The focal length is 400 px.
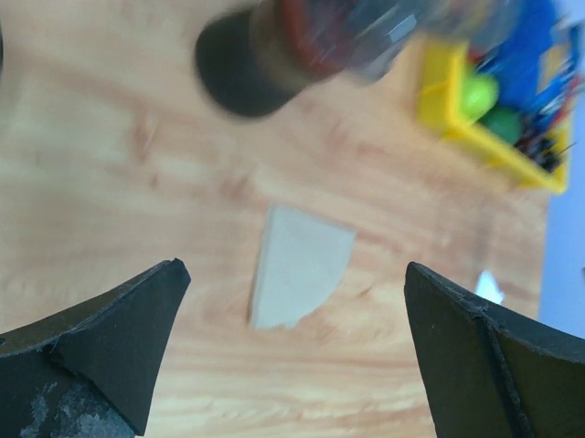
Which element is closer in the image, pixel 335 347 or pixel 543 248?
pixel 335 347

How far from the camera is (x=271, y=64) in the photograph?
0.885 ft

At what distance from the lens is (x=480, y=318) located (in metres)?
0.091

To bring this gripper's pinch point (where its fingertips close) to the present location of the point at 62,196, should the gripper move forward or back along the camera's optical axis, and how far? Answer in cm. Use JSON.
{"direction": "forward", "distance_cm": 11.4}

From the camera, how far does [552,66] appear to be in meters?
0.499

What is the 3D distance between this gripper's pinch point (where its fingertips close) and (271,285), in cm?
22.2

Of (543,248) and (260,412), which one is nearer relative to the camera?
(260,412)

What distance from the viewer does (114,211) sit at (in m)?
0.283

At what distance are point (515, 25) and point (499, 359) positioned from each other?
1.629 feet

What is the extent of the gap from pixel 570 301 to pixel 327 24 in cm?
80.9

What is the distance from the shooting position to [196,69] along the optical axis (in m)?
0.320

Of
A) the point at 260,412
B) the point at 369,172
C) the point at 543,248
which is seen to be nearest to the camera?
the point at 260,412

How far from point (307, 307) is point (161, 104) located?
0.229 meters

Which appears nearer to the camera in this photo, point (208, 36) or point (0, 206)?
point (0, 206)

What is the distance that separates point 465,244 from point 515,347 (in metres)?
0.550

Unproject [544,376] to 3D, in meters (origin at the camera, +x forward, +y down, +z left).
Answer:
(0.066, 0.027, -0.043)

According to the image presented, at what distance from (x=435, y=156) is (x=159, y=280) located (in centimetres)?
48.3

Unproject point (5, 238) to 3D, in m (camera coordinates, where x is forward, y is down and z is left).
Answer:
(0.243, 0.012, 0.178)

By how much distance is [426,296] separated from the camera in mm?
125

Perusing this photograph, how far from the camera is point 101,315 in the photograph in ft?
0.298

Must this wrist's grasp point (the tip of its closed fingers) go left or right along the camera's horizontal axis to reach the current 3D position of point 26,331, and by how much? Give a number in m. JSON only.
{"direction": "left", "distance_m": 0.055}

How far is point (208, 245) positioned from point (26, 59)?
0.580 ft

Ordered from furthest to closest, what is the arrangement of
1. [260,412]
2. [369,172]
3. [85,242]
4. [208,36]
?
[369,172]
[260,412]
[208,36]
[85,242]

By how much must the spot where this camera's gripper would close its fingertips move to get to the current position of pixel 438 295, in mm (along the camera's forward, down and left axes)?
(-35, 3, -43)

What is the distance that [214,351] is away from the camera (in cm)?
33.0

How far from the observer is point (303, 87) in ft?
0.955

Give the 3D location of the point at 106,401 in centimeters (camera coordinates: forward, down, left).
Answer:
(9.1, 4.3, 4.3)
